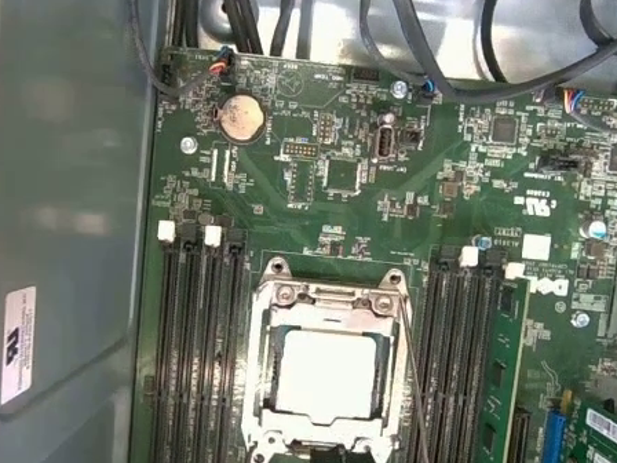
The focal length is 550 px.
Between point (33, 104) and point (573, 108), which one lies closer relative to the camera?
point (33, 104)

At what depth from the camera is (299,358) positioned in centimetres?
25.4

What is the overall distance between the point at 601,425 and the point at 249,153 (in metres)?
0.20

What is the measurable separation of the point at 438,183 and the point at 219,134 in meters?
0.11

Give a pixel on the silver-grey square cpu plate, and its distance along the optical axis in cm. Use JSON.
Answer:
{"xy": [329, 372], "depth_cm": 25.4}

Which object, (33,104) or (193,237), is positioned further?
(193,237)

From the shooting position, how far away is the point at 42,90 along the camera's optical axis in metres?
0.15

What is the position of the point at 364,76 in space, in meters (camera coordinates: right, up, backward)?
(0.026, 0.072, -0.259)

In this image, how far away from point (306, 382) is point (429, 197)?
0.346 feet

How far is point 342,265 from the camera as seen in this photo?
261 millimetres

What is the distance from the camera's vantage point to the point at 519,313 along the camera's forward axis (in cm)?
23.3

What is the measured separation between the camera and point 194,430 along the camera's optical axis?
25.9cm

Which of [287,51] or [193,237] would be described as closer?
[193,237]

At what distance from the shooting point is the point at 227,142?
0.851ft

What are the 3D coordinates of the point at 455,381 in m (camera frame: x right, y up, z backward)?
(0.072, -0.073, -0.262)

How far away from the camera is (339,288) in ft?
0.84

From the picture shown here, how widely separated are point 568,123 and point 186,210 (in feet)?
0.61

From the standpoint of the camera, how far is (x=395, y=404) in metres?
0.26
